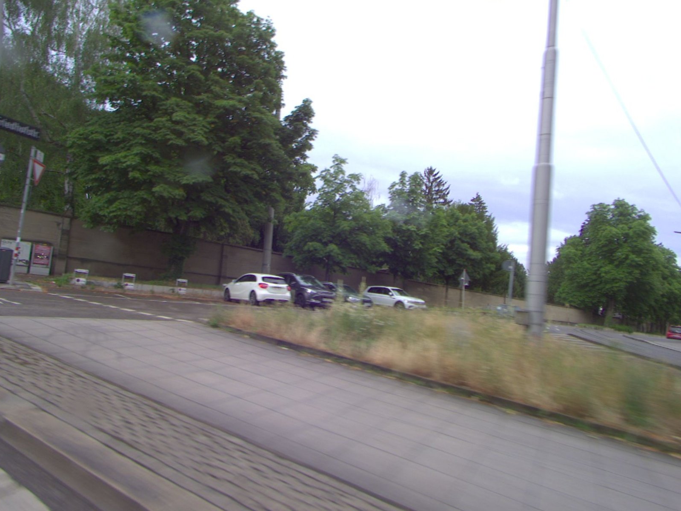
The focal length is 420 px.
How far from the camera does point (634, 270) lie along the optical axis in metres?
57.3

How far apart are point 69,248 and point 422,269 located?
24.2m

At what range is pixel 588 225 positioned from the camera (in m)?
69.2

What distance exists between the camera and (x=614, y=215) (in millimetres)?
61080

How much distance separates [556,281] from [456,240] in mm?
54917

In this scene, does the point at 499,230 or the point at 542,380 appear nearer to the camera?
the point at 542,380

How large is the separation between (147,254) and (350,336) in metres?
17.8

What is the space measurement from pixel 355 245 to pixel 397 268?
649 cm

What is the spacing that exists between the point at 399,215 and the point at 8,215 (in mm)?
21640

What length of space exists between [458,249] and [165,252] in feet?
73.3

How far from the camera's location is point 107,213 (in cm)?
1755

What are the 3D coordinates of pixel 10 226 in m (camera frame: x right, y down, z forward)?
(-15.50, -1.33, 19.14)

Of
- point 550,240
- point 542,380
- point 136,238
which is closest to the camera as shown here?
point 542,380

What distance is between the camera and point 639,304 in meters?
63.8

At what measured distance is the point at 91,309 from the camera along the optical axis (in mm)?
9921

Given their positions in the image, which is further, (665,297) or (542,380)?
(665,297)

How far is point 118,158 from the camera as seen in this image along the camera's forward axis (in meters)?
17.0

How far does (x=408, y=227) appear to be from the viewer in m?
29.6

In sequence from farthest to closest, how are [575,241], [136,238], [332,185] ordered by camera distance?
[575,241]
[332,185]
[136,238]

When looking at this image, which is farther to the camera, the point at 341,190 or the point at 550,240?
the point at 341,190

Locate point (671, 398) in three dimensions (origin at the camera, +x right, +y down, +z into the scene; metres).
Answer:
(4.83, 2.01, 6.30)

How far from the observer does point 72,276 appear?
17.7 metres

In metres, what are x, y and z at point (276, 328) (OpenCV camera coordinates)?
(-1.33, 1.46, 8.62)
